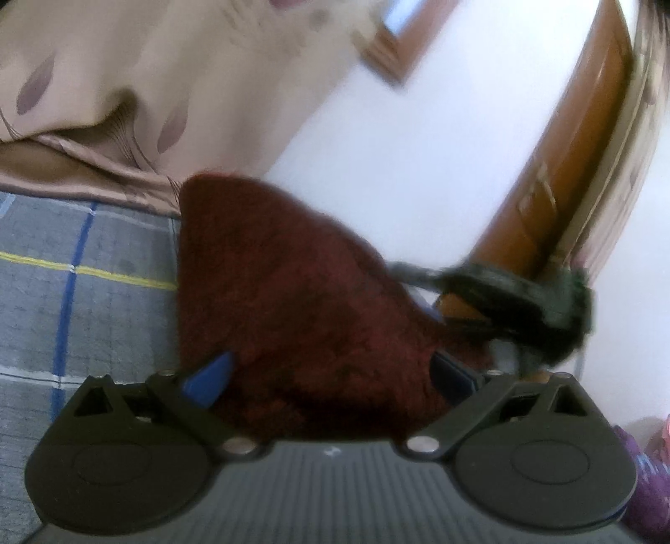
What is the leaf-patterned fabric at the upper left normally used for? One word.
Covering
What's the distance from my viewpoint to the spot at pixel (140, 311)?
The depth is 8.6 inches.
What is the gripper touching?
The gripper appears to be holding a dark red, fuzzy piece of fabric between its fingers.
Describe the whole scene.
A dark red, fuzzy piece of fabric is bunched up in front of a black and grey gripper, beside a grey checked cloth. Behind it are beige leaf-print fabric, a white wall and a brown wooden door, all tilted in view. Another dark gripper-like device is blurred at the right.
